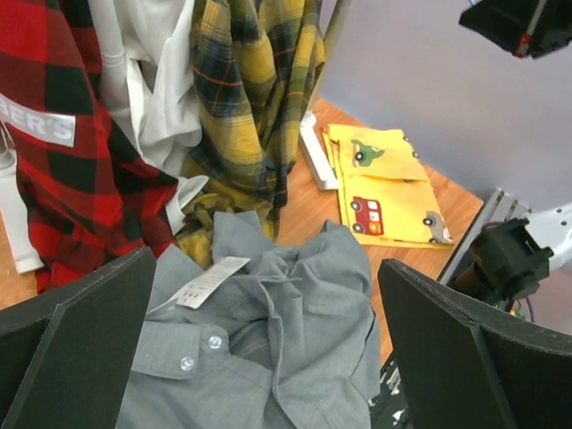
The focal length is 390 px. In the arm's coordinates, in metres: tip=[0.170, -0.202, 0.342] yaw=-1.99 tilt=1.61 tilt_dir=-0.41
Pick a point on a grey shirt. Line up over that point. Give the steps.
Grey shirt: at (253, 387)
Going straight down, the gripper lands at: (212, 414)
Gap right in the picture ~ 0.030 m
Gap up in the picture ~ 0.021 m
Picture right, in the arm's axes = (cos(yaw), sin(yaw)) = (cos(-1.99), sin(-1.99)) = (-0.407, -0.913)
Picture up, in the arm's axes = (-sin(yaw), cos(yaw)) = (0.913, -0.407)
Move = gap right * picture right + gap up * picture up = 0.030 * (-0.407, -0.913) + 0.021 * (0.913, -0.407) = (0.007, -0.036) m
Target = tip + move = (0.170, -0.202) + (0.007, -0.036) = (0.177, -0.238) m
Length of the move = sqrt(0.007**2 + (-0.036)**2) = 0.037 m
Lined up before the move (within 0.02 m)? 0.037 >= 0.02, so no
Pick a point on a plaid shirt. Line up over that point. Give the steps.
Plaid shirt: at (95, 200)
Going straight down, the gripper lands at: (212, 414)
Gap right in the picture ~ -0.128 m
Gap up in the picture ~ 0.152 m
Picture right, in the arm's axes = (cos(yaw), sin(yaw)) = (cos(-1.99), sin(-1.99)) = (-0.407, -0.913)
Picture up, in the arm's axes = (-sin(yaw), cos(yaw)) = (0.913, -0.407)
Move = gap right * picture right + gap up * picture up = -0.128 * (-0.407, -0.913) + 0.152 * (0.913, -0.407) = (0.191, 0.055) m
Target = tip + move = (0.170, -0.202) + (0.191, 0.055) = (0.361, -0.147) m
Length of the move = sqrt(0.191**2 + 0.055**2) = 0.199 m
Lined up before the move (within 0.02 m)? 0.199 >= 0.02, so no
